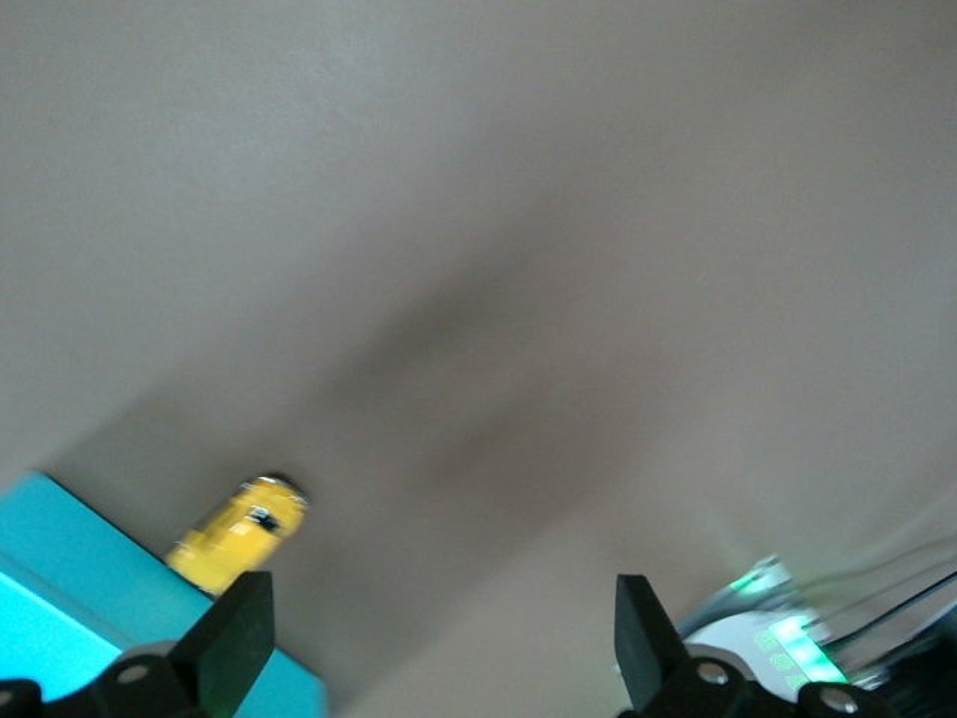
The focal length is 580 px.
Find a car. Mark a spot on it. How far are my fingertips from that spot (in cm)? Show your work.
Where the fingertips would meet: at (446, 584), depth ≈ 16.4 cm
Car: at (241, 528), depth ≈ 40.9 cm
Ahead = object depth − fingertip depth = 40.9 − 16.4 = 24.5 cm
Right of the fingertips ≈ -16.1 cm
Down from the fingertips ≈ 5.4 cm
Straight-line distance = √(ahead² + right² + down²) = √(24.5² + (-16.1)² + 5.4²) = 29.8 cm
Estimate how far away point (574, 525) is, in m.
0.52
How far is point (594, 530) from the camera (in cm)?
52.4
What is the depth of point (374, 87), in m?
0.37
